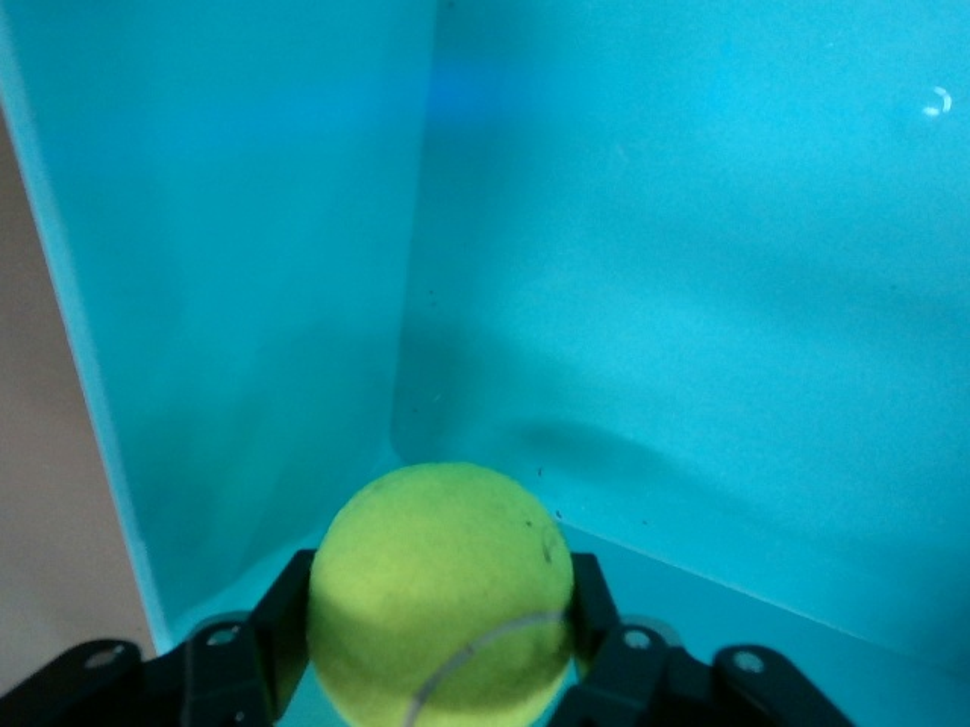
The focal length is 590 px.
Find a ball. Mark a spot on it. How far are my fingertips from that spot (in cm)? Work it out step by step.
Where the fingertips would meet: at (450, 579), depth ≈ 16.4 cm
Ball: at (443, 571), depth ≈ 12.1 cm
Forward = object depth − fingertip depth = 12.1 − 16.4 = -4.3 cm
Right of the fingertips ≈ 0.1 cm
Down from the fingertips ≈ -1.7 cm
Total distance = √(forward² + right² + down²) = √((-4.3)² + 0.1² + (-1.7)²) = 4.6 cm
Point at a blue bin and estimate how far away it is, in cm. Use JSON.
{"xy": [628, 256], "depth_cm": 16.2}
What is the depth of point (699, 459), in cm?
18.7
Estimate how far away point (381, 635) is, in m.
0.12
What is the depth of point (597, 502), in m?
0.21
